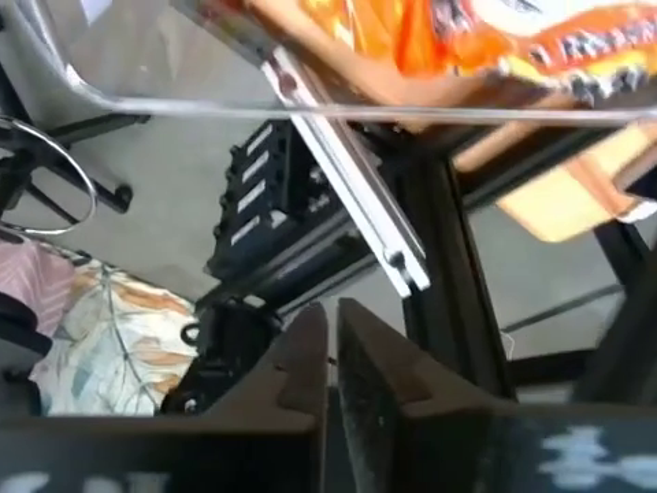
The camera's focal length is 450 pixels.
Of pixel (386,382) and pixel (383,238), the one nearer the lens is pixel (386,382).
From the viewpoint of this photo, pixel (282,260) is 36.7cm away.
Of the two, pixel (89,332) and pixel (344,315), the farther is pixel (89,332).
Between pixel (78,188) and pixel (390,149), the one lying at greater depth is pixel (78,188).
The distance of pixel (383,238) from pixel (386,382) is about 17.7cm.
Taking depth into account, pixel (282,260) and pixel (344,315) are 27.4cm apart.
